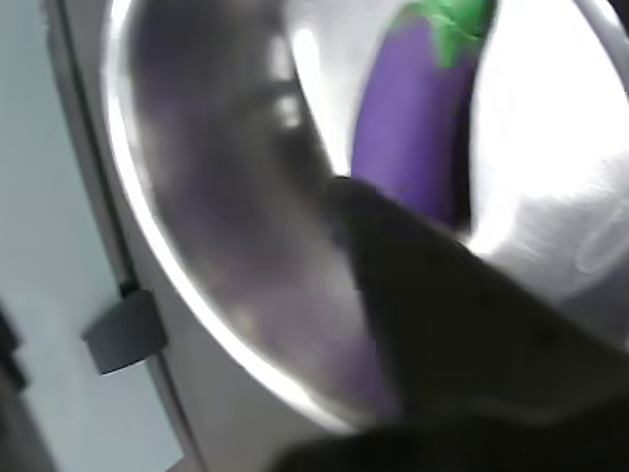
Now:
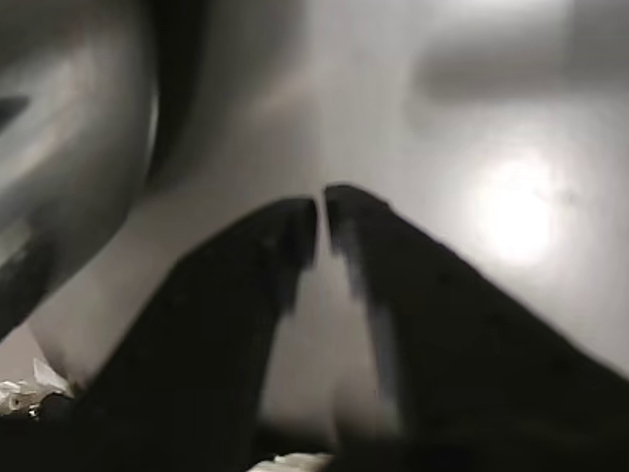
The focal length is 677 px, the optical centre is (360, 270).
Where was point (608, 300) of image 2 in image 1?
out of view
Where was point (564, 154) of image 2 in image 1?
out of view
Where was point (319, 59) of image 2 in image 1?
out of view
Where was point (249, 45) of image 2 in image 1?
out of view
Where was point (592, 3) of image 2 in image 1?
out of view
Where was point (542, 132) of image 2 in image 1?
out of view
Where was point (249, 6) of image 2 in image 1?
out of view
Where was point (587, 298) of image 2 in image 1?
out of view
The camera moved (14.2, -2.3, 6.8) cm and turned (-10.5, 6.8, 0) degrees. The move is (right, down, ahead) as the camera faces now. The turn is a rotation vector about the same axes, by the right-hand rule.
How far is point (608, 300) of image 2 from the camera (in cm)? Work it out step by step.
In image 1: out of view, so can't triangulate
Estimated depth: about 14.2 cm
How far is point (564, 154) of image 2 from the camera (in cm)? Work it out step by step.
In image 1: out of view, so can't triangulate
Estimated depth: about 12.8 cm
